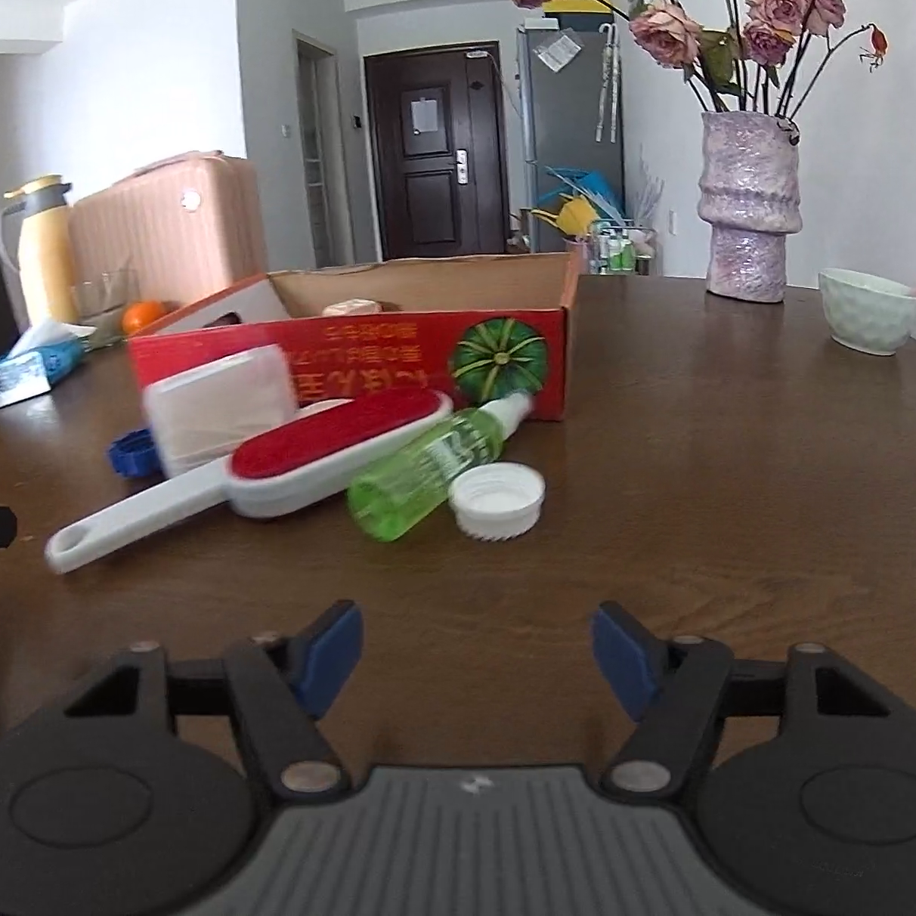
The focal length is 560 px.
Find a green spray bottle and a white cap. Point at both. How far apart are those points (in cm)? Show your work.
Green spray bottle: pixel (436, 463), depth ~ 24.8 cm
White cap: pixel (498, 499), depth ~ 23.8 cm
Offset across the image ~ 3.1 cm
Depth offset = 24.8 - 23.8 = 1.0 cm
Distance = sqrt(offset across the image**2 + depth offset**2) = sqrt(3.1**2 + 1.0**2) = 3.3 cm
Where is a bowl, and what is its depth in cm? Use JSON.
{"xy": [867, 308], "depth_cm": 40.9}
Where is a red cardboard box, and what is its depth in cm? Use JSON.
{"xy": [357, 365], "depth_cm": 33.3}
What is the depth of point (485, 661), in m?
0.181
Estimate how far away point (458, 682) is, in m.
0.174
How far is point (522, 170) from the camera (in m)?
4.215
